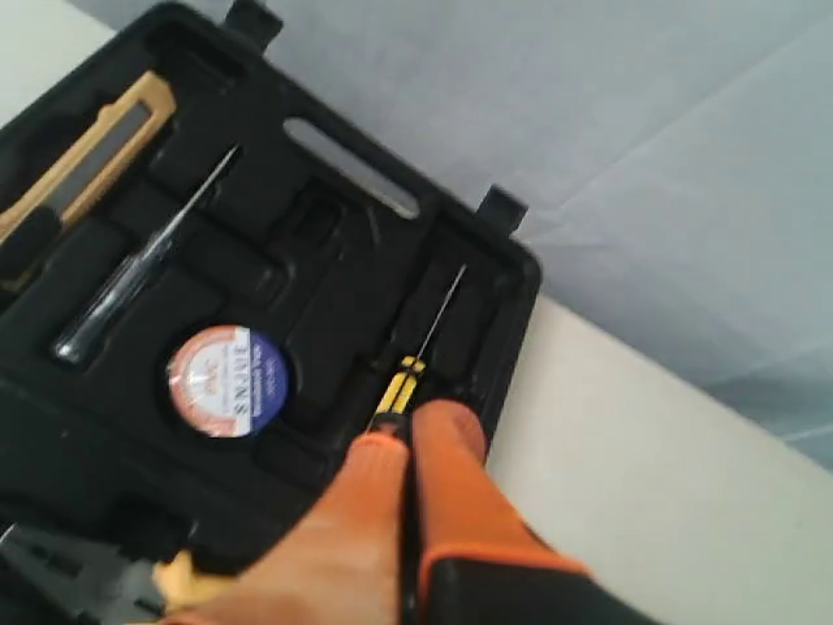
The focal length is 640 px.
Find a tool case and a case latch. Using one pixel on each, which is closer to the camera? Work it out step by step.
Tool case: pixel (300, 254), depth ≈ 35.2 cm
Case latch: pixel (499, 208), depth ≈ 46.6 cm
Compare the depths: 35.2 < 46.6
Answer: tool case
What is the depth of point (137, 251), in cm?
30.0
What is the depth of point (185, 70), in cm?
37.7
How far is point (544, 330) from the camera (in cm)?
44.3
